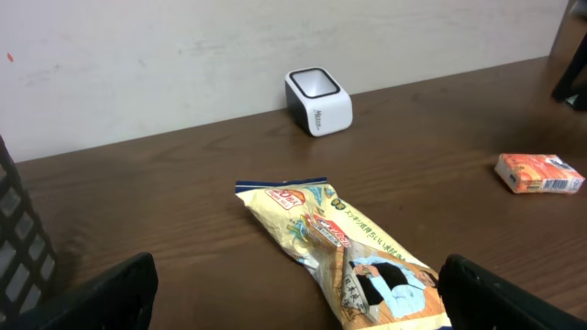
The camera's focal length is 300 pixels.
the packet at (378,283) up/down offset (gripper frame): Down 0.09 meters
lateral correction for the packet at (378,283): Right
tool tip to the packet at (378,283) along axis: 0.08 meters
